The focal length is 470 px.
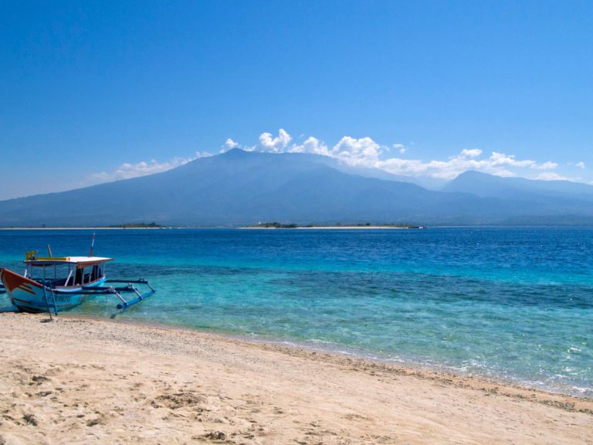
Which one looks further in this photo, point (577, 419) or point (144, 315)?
point (144, 315)

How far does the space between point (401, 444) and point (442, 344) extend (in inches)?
283

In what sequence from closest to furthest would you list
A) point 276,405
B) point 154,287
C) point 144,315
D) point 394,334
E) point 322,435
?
1. point 322,435
2. point 276,405
3. point 394,334
4. point 144,315
5. point 154,287

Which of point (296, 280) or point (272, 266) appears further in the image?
point (272, 266)

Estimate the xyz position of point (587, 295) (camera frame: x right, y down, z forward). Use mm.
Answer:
(12566, 3155, 19713)

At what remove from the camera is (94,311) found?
17900mm

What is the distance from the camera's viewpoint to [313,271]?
30.8 m

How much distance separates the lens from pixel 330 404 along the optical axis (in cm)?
692

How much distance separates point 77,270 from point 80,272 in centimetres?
28

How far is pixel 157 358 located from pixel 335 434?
16.0 feet

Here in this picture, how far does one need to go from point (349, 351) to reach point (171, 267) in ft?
80.3

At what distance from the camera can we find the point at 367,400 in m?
7.32

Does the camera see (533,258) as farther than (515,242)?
No

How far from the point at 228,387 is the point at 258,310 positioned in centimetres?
999

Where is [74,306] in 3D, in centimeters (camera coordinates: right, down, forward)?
(-882, 334, 1874)

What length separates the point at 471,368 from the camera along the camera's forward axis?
400 inches

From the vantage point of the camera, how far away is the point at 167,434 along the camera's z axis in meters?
5.39

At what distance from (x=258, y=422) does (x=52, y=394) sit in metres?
2.95

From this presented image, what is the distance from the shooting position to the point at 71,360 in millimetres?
8502

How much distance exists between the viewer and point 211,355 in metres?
10.2

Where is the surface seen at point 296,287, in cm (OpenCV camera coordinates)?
(-1, 328, 2355)

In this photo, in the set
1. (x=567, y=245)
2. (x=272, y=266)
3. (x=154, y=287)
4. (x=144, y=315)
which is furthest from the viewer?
(x=567, y=245)

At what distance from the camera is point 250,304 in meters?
18.6
